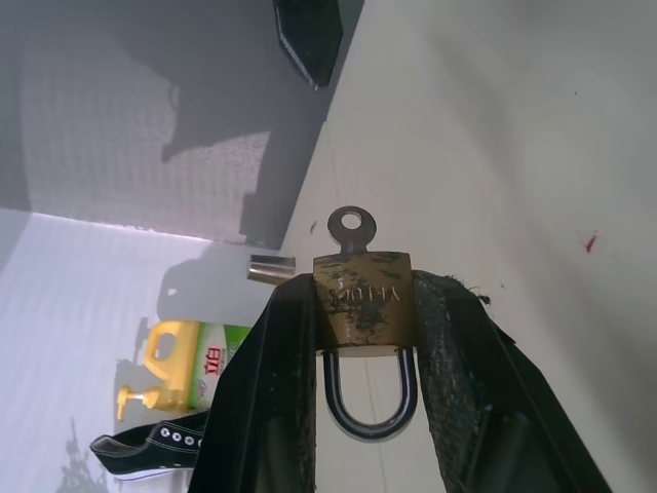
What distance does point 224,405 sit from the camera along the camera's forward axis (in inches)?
2.43

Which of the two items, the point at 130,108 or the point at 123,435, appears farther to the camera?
the point at 130,108

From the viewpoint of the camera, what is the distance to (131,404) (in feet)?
1.738

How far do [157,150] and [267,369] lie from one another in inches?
26.65

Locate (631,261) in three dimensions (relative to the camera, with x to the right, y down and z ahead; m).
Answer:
(0.109, 0.005, 0.143)

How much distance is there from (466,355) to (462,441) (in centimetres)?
1.4

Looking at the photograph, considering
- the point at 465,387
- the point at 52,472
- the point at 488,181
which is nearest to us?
the point at 465,387

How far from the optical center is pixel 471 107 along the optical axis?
249mm

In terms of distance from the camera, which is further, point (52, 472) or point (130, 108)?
point (130, 108)

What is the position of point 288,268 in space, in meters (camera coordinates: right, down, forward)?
(-0.061, 0.031, 0.634)

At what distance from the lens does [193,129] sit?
63.7 centimetres

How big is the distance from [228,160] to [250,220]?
5.20 inches

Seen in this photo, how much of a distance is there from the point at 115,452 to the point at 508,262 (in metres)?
0.500

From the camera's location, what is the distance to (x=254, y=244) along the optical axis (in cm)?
81.3

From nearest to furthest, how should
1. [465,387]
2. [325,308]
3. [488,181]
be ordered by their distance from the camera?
[465,387]
[325,308]
[488,181]

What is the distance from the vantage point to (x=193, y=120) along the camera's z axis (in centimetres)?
62.5

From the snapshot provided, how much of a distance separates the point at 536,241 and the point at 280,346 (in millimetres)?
159

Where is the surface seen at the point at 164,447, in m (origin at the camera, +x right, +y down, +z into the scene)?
(-0.192, 0.234, 0.471)

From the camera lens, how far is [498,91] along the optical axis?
227mm

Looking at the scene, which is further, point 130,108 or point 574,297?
point 130,108

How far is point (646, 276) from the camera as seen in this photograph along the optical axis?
13.7cm

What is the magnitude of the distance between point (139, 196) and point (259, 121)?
26.8 cm

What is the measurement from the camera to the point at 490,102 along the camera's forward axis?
23.3 centimetres
